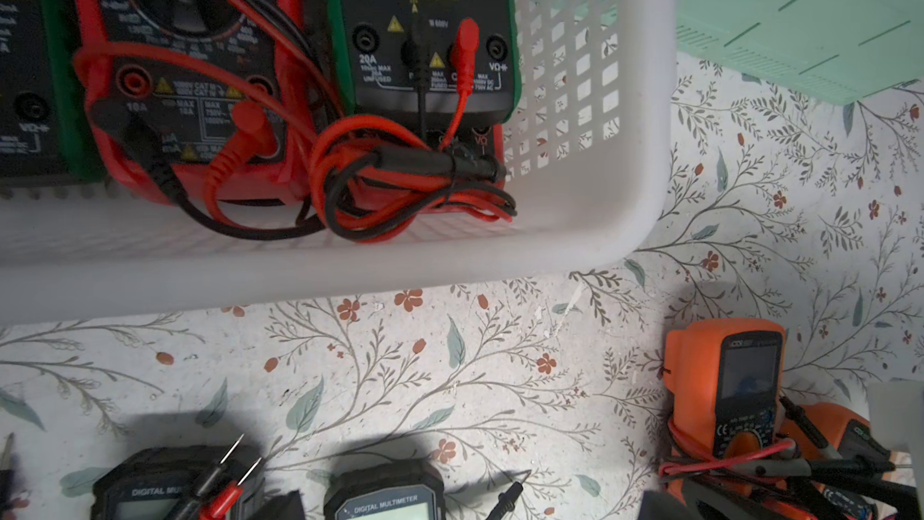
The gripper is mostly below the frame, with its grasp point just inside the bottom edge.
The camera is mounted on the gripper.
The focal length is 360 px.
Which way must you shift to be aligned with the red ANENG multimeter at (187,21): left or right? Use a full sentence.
From the hand's current position, the red ANENG multimeter at (187,21) is to the left.
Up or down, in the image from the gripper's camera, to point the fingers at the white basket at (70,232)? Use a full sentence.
Per the wrist feed, pointing the jaws at the white basket needs a move up.
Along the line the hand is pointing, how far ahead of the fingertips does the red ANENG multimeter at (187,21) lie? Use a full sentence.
Depth-wise, along the approach, the red ANENG multimeter at (187,21) lies in front of the fingers by 10.1 centimetres.
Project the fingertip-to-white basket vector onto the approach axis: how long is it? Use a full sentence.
Measured along the approach axis, the fingertips are short of the white basket by 10.6 centimetres.
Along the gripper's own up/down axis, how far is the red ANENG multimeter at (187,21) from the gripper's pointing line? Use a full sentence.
In the wrist view, the vertical jog that puts the tool tip in line with the red ANENG multimeter at (187,21) is 11.7 centimetres up.
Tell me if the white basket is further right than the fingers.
no
